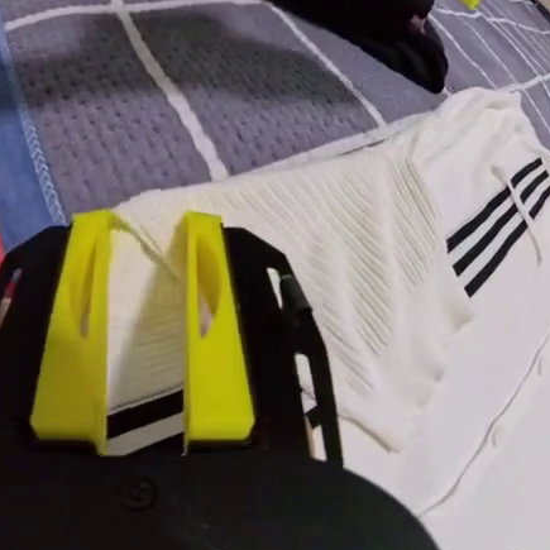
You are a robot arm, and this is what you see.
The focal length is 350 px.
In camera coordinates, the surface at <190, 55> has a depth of 24.0 cm.
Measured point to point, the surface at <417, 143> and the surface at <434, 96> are 12.3 cm apart.
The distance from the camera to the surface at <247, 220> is 20.3 cm.
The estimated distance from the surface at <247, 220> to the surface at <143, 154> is 7.5 cm.
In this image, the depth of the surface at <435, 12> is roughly 51.9 cm.
